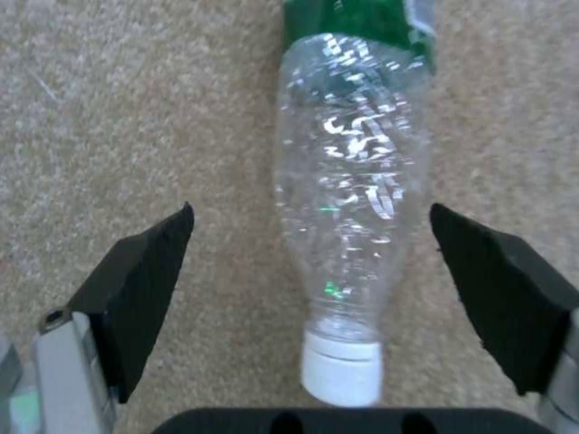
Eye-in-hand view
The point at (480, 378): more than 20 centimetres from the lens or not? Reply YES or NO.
NO.
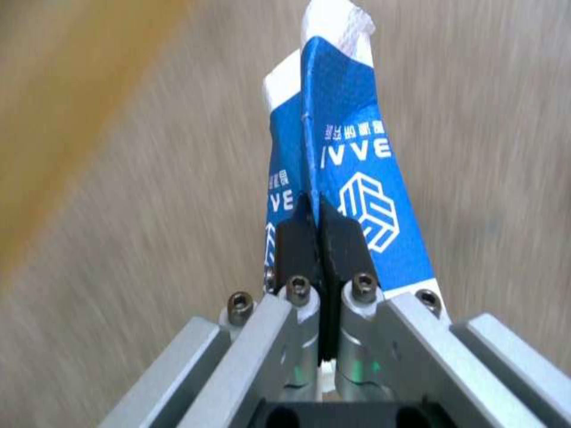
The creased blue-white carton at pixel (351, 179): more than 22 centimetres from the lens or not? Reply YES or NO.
NO.
